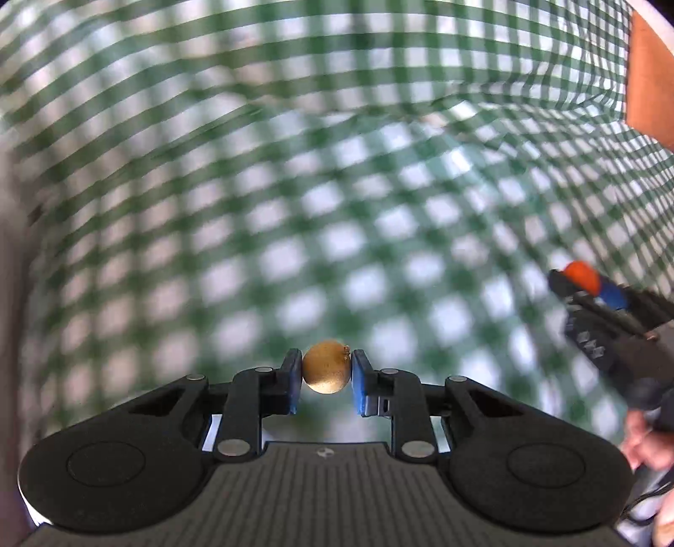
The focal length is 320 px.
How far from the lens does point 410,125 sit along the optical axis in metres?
0.365

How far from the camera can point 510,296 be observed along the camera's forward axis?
0.271m

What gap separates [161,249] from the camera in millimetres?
294

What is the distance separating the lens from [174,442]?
0.184ft

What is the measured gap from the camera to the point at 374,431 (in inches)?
8.46

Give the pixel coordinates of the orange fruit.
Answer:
[583,273]

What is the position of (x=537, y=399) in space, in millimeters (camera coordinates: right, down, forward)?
(183, 107, 218)

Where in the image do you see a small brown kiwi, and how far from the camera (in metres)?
[327, 367], 0.127 metres

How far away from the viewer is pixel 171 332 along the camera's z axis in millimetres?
253

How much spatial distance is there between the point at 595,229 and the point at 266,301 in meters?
0.425

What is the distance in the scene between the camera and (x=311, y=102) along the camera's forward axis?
14.60 inches

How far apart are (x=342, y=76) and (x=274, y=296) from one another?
319 mm

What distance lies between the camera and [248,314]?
0.264 meters

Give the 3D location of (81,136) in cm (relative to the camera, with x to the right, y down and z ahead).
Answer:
(-33.6, -19.3, 28.9)

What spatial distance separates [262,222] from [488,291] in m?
0.234

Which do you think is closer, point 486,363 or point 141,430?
point 141,430

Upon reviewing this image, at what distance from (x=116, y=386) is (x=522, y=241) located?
0.440 meters

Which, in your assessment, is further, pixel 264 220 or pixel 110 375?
pixel 264 220

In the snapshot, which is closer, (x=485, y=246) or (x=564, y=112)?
(x=485, y=246)

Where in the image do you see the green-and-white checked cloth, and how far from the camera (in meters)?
[295,189], 0.332 meters
